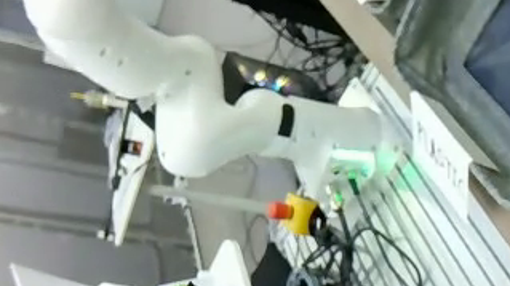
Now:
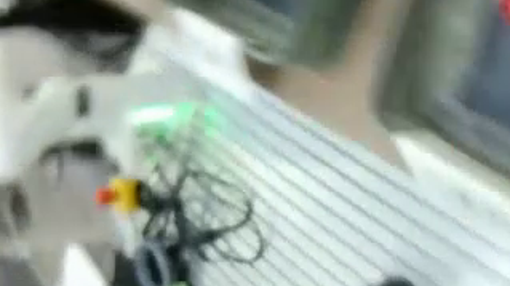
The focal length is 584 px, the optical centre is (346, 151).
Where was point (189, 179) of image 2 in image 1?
[368, 232]
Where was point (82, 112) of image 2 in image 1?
[282, 132]
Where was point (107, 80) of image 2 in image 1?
[315, 106]
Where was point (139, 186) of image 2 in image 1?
[317, 212]
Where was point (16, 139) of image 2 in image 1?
[210, 143]
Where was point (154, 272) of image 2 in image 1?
out of view
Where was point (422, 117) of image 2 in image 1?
out of view
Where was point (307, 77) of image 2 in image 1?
out of view
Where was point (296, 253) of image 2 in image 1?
out of view
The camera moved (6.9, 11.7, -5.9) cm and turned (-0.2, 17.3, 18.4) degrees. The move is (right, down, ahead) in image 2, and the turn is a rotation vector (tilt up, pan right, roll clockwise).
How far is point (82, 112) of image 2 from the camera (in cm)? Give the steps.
Match in image 1: (282, 132)
Lens distortion: too large to triangulate
Depth ≈ 96.9 cm
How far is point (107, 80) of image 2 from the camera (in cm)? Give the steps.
Match in image 1: (315, 106)
Lens distortion: too large to triangulate
Depth ≈ 101.7 cm
